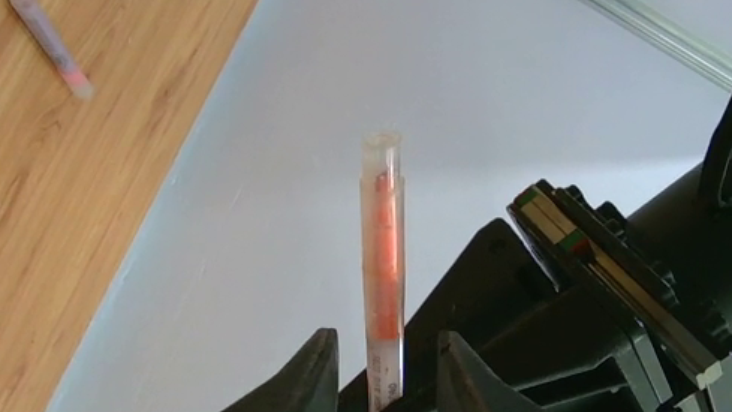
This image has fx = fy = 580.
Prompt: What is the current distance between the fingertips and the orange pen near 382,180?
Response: 4.5 centimeters

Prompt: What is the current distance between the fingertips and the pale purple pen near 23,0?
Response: 27.8 centimeters

